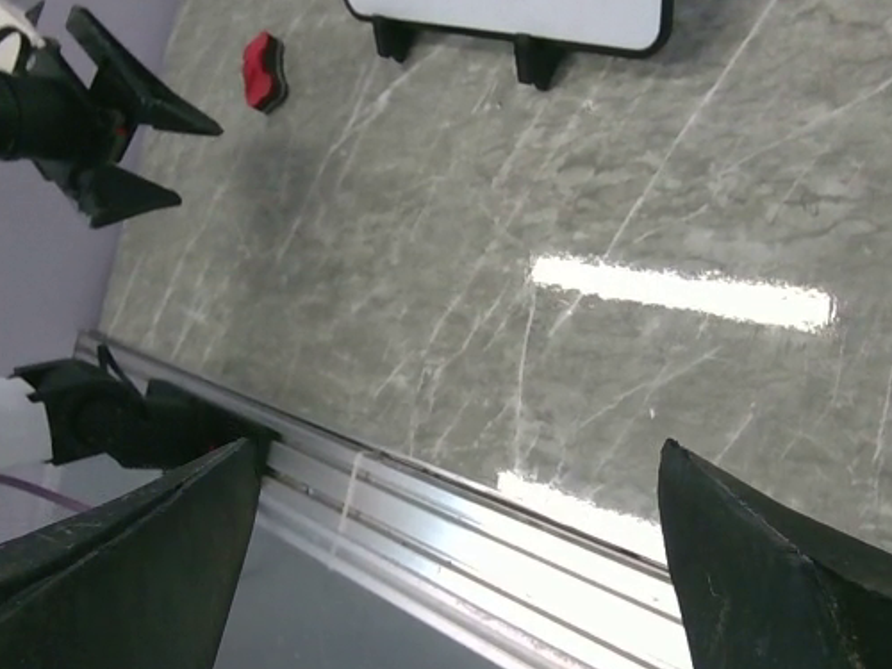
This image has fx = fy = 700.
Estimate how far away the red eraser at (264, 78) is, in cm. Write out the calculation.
Real size ≈ 7.3 cm
Edges: (260, 33), (267, 111)
Size in pixels = √((267 - 260)² + (111 - 33)²) = 78 px
Distance = focal length × real size / size in pixels = 700 × 7.3 / 78 = 65.5 cm
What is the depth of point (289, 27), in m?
0.656
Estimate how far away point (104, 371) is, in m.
0.555
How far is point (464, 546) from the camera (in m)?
0.456
